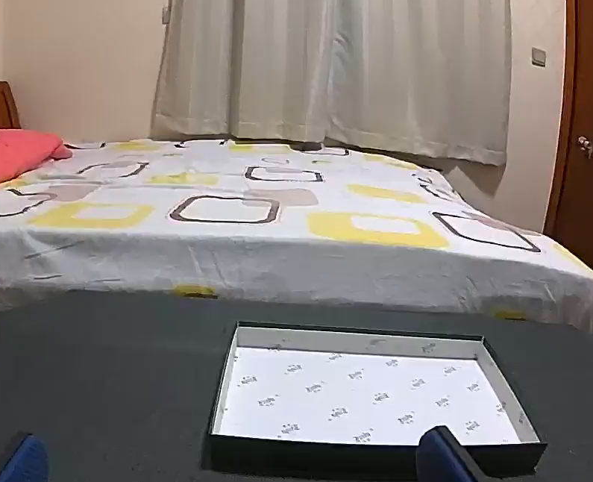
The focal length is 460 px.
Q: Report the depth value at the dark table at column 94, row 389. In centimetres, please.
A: It's 44.9 centimetres away.
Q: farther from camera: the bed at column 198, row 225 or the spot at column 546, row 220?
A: The spot at column 546, row 220 is further away.
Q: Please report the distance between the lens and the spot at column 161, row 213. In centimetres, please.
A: Somewhere near 90.3 centimetres.
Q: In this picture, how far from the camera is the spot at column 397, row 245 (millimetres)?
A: It's roughly 767 millimetres from the lens.
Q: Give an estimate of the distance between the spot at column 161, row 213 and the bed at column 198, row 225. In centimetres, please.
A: roughly 12.5 centimetres
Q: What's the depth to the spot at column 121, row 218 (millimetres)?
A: The depth is 857 millimetres.
